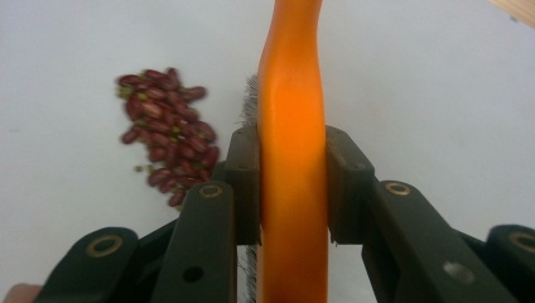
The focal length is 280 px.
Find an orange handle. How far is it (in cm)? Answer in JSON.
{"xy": [292, 251], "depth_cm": 8.1}
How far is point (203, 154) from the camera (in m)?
0.175
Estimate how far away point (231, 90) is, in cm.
18.9
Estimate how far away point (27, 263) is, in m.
0.160
